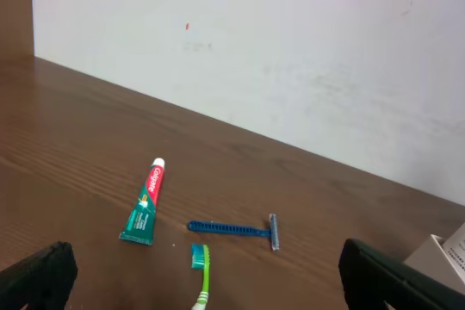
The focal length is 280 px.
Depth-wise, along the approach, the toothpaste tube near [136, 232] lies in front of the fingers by 15.9 centimetres.
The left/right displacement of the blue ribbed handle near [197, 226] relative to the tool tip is 0.4 centimetres to the left.
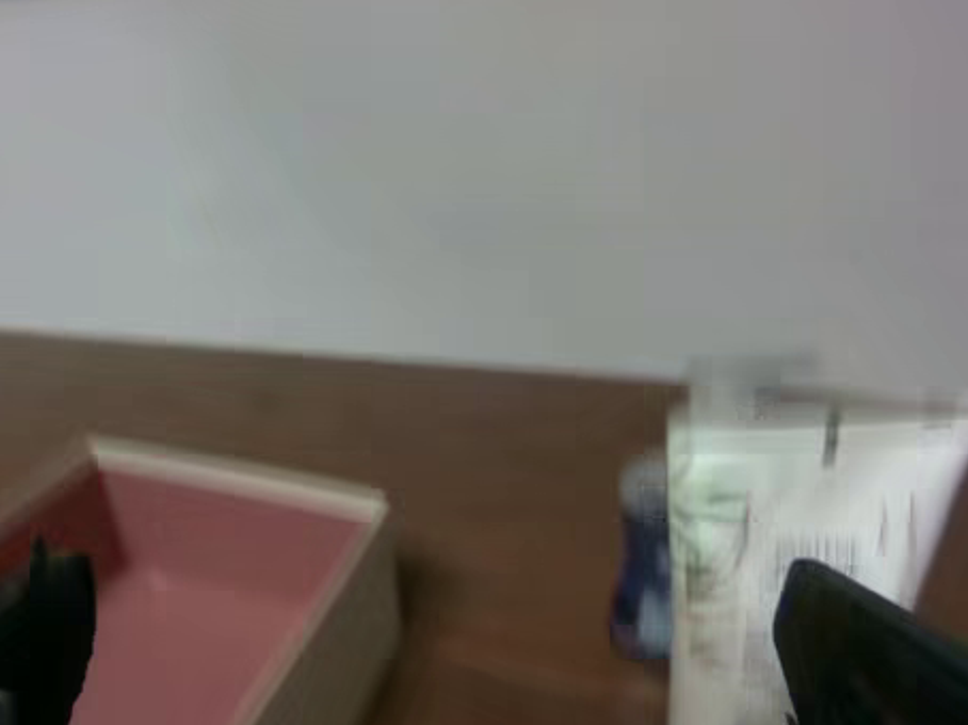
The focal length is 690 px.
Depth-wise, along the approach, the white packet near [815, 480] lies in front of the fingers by 7.1 centimetres.
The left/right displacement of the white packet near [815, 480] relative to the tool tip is 9.4 centimetres to the right.
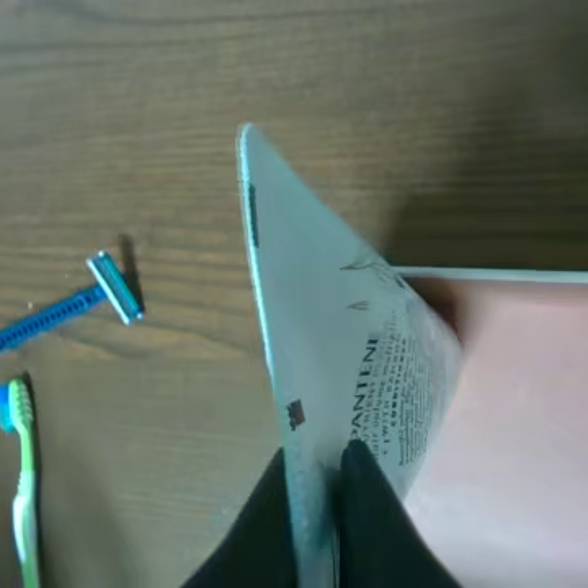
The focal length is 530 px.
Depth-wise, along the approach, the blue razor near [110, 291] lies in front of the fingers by 20.3 centimetres.
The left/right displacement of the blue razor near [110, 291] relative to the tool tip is 12.3 centimetres to the left.
